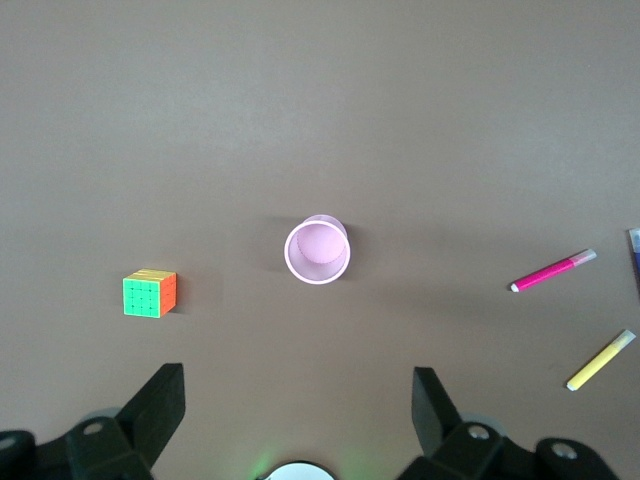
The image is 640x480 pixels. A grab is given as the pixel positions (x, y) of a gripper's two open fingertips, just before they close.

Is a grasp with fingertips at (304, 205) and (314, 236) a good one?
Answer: Yes

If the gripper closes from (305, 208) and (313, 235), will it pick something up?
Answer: Yes

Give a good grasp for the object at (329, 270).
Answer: [[318, 258], [320, 293]]

